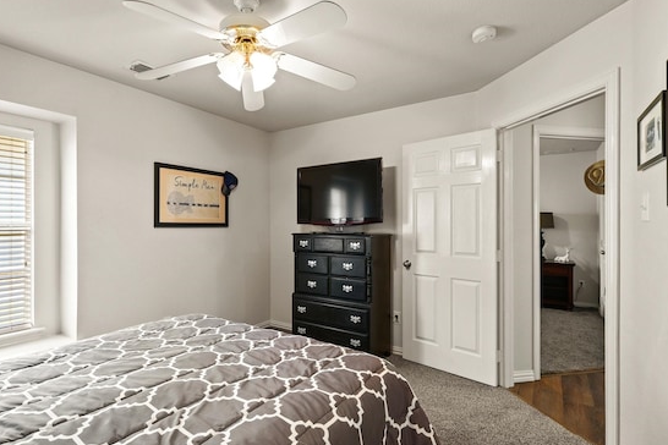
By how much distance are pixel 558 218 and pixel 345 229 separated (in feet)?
13.0

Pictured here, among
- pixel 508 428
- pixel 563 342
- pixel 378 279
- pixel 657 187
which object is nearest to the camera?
pixel 657 187

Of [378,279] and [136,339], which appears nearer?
[136,339]

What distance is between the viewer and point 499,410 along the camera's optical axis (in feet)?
8.55

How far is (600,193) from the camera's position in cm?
536

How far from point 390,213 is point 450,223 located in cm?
69

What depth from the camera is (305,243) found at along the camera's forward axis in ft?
12.3

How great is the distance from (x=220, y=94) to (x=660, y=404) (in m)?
3.45

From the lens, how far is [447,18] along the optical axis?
7.05ft

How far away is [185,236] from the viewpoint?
3.50m

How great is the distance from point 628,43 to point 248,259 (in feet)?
11.9

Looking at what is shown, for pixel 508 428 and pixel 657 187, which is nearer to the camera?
pixel 657 187

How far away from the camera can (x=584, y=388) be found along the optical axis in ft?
9.99

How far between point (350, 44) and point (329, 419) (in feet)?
7.14

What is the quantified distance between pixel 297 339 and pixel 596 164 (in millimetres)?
5258

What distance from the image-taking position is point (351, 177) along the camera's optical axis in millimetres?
3650

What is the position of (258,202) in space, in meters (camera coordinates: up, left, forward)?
(0.24, 0.92, 4.41)

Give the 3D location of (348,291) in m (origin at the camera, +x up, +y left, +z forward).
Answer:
(-0.65, -0.13, 3.47)

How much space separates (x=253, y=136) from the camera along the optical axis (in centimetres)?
435

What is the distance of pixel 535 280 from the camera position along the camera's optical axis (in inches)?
125

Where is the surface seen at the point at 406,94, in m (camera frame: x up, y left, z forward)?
(1.16, -0.65, 3.38)

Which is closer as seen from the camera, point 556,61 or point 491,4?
point 491,4

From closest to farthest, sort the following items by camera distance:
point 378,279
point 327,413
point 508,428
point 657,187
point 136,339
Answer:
point 327,413 → point 657,187 → point 136,339 → point 508,428 → point 378,279
